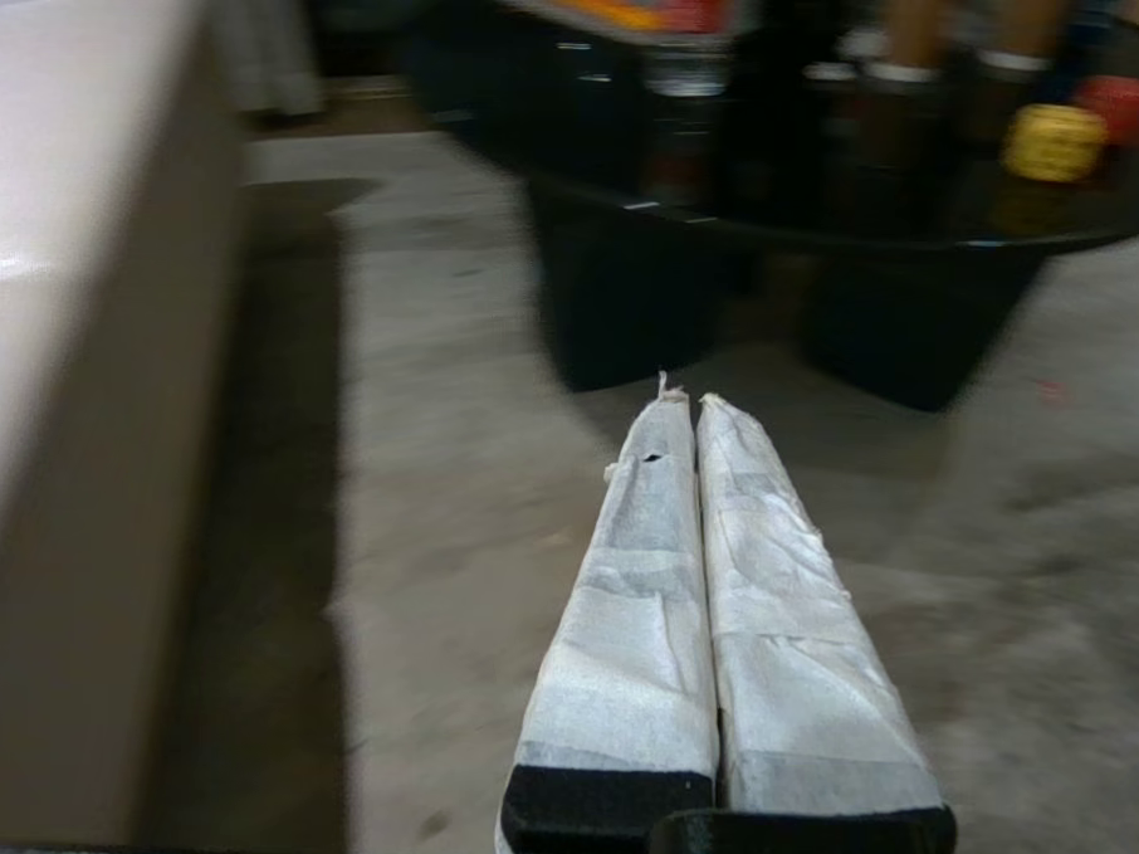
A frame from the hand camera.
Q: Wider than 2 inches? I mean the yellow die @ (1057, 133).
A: yes
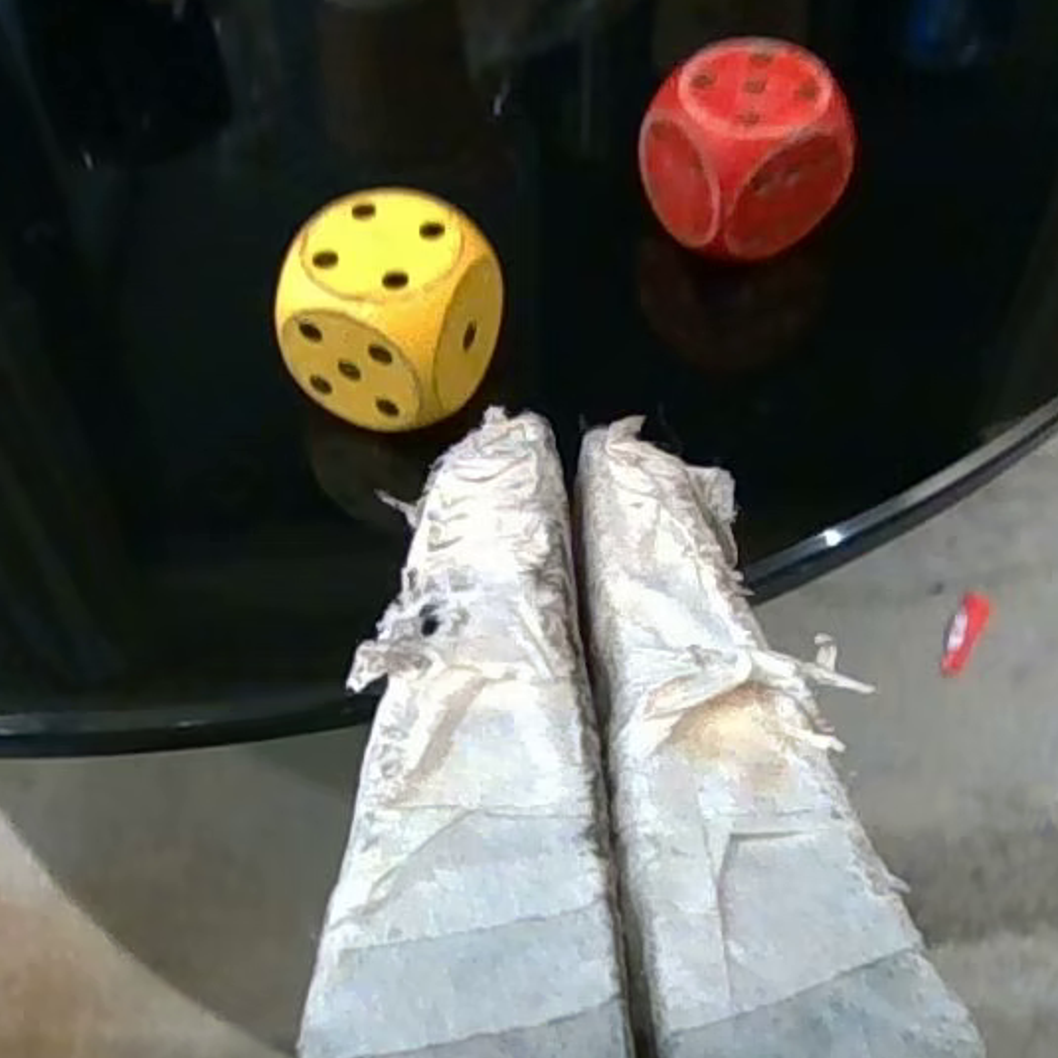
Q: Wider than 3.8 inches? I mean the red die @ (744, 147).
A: no
